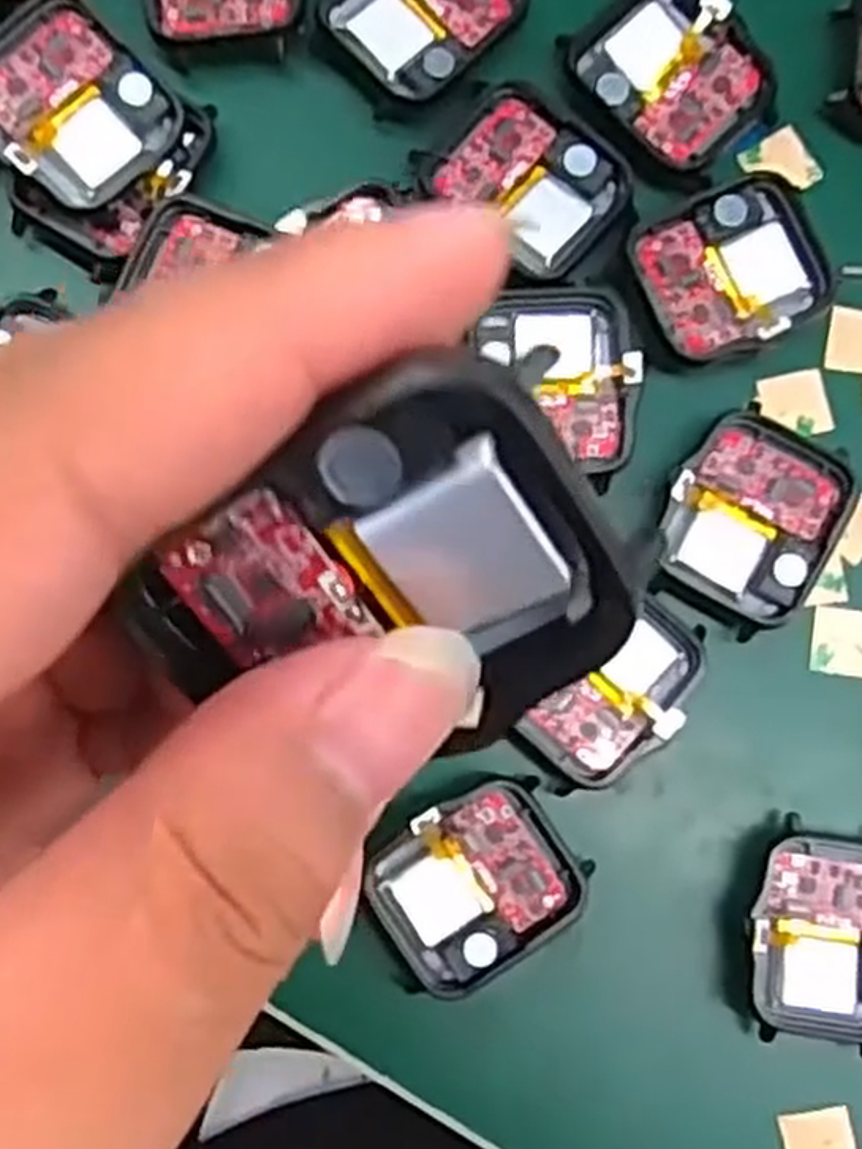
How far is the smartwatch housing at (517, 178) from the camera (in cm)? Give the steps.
Edge pixels: (461, 125), (600, 244)
Actual size ≈ 4.3 cm
Apparent size = sqrt((600 - 461)^2 + (244 - 125)^2) = 183 px
Focal length ≈ 1130 px
Depth = focal length * actual size / apparent size = 1130 * 4.3 / 183 = 26.6 cm
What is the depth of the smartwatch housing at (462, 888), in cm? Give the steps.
Edge pixels: (389, 944), (553, 830)
Actual size ≈ 4.5 cm
Apparent size = sqrt((553 - 389)^2 + (944 - 830)^2) = 200 px
Depth = focal length * actual size / apparent size = 1130 * 4.5 / 200 = 25.4 cm
